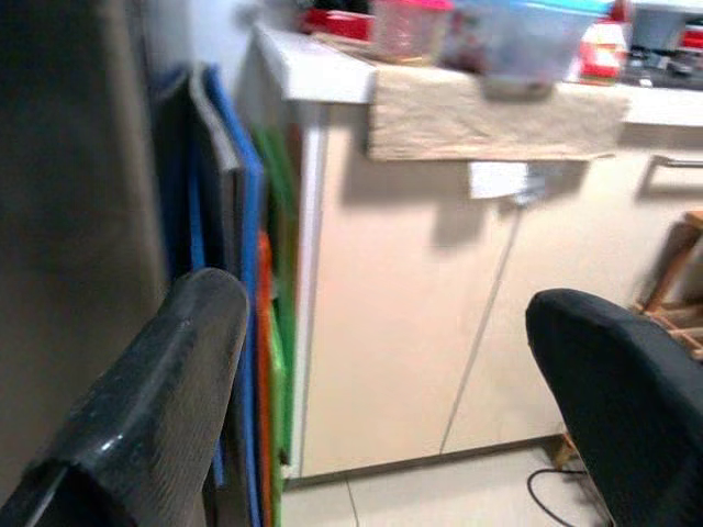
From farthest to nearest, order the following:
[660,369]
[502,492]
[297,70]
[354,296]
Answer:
[502,492] → [354,296] → [297,70] → [660,369]

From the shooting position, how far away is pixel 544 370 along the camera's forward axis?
9.7 centimetres

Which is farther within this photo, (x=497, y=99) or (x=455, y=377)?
(x=455, y=377)

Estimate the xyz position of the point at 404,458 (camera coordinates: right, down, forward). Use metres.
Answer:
(0.076, 0.339, 0.804)

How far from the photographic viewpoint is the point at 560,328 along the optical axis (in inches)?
3.51

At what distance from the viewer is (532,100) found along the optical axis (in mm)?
489

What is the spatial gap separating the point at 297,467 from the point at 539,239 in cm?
51.4

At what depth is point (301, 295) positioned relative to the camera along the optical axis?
0.552m

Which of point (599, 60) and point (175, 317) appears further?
point (599, 60)

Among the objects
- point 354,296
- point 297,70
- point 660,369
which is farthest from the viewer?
point 354,296

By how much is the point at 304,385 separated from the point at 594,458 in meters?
0.583

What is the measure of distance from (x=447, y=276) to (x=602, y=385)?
53.9cm

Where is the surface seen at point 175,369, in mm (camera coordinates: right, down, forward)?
(-27, 15, 65)

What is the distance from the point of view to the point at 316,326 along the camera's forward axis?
0.584 m

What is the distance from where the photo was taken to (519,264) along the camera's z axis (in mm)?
643

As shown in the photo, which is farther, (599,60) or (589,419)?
(599,60)

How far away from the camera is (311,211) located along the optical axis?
499mm

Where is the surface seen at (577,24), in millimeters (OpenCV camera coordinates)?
(209, -238, 438)

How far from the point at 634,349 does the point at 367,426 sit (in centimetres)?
70.1

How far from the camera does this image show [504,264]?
2.079ft

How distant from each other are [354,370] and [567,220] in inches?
14.44

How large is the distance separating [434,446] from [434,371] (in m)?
0.193

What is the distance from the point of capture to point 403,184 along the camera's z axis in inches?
20.38
